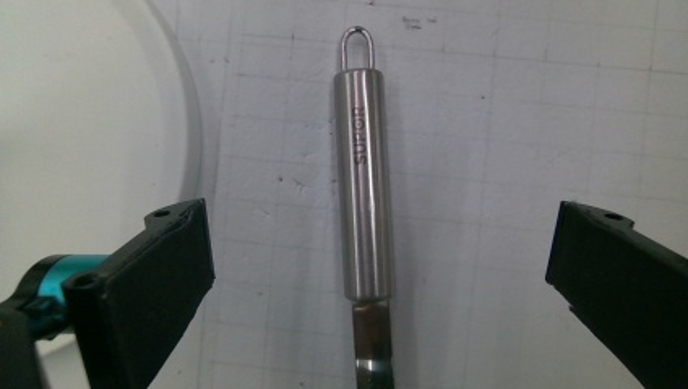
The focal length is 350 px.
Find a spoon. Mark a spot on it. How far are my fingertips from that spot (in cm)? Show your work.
Where the fingertips would meet: at (374, 217), depth ≈ 11.4 cm
Spoon: at (362, 183), depth ≈ 15.2 cm
Ahead = object depth - fingertip depth = 15.2 - 11.4 = 3.8 cm
Right of the fingertips ≈ -0.2 cm
Down from the fingertips ≈ -1.2 cm
Distance = sqrt(ahead^2 + right^2 + down^2) = sqrt(3.8^2 + (-0.2)^2 + (-1.2)^2) = 4.0 cm
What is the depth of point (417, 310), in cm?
16.4
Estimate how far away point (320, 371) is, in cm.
16.6
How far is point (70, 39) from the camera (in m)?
0.158
